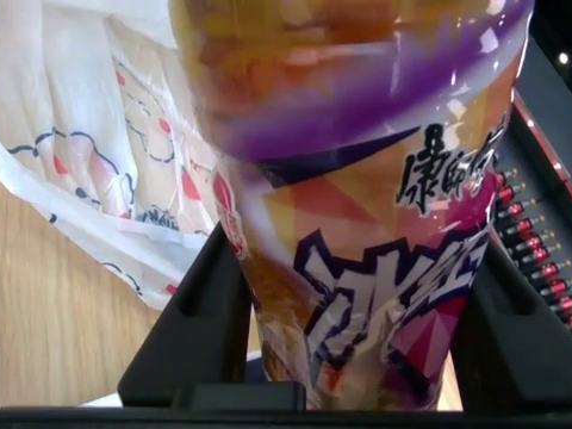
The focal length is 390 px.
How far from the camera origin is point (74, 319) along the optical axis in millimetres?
175

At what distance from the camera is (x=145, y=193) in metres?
0.263

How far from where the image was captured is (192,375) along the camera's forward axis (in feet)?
0.218

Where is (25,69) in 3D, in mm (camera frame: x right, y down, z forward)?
(-135, -75, 212)

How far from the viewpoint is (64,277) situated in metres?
0.181

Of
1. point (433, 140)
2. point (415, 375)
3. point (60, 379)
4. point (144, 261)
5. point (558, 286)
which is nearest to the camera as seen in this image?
point (433, 140)

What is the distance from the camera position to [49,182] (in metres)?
0.180

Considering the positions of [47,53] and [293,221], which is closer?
[293,221]

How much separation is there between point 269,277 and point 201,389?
0.025 m

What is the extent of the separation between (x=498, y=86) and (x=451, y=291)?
41mm

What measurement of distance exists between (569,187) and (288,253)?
250.1 cm

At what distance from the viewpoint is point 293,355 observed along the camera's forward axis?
0.090 m

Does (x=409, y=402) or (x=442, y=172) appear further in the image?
(x=409, y=402)

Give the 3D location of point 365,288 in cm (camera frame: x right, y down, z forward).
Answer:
(1.5, 1.4, 7.4)

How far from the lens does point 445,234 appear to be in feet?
0.229

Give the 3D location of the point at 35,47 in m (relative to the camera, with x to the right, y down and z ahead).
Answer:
(-0.137, -0.092, 0.223)

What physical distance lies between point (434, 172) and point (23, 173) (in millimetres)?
172

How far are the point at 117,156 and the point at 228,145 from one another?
210 mm

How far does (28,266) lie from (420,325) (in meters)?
0.160

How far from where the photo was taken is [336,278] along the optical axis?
0.240 feet

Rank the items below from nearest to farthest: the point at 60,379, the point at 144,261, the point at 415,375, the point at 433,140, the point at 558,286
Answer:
the point at 433,140, the point at 415,375, the point at 60,379, the point at 144,261, the point at 558,286

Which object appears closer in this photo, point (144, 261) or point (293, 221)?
point (293, 221)

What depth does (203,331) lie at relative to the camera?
7.5 cm
